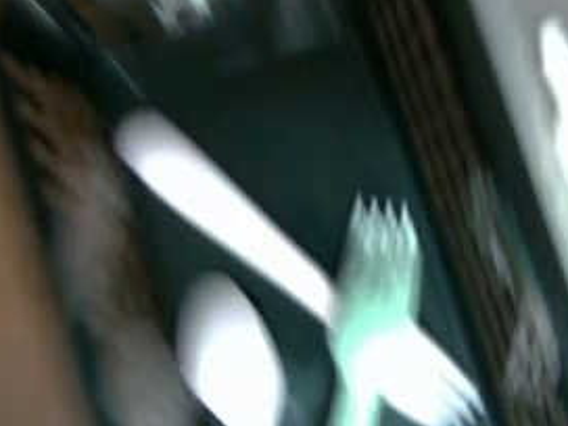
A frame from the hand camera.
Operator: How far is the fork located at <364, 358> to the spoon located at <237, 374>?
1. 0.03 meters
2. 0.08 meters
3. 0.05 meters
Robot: 3
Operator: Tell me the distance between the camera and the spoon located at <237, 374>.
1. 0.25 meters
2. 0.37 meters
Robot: 1
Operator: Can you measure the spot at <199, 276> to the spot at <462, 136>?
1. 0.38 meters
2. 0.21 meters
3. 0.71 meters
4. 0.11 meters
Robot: 4
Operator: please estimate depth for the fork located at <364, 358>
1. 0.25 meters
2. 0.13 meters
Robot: 1
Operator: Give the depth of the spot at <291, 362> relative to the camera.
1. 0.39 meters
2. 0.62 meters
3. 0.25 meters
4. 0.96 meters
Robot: 3
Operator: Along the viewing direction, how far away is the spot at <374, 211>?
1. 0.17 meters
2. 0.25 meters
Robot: 2
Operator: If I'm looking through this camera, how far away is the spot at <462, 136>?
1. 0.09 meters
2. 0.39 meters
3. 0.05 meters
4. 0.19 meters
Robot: 4
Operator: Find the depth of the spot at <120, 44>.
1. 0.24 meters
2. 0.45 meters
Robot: 1
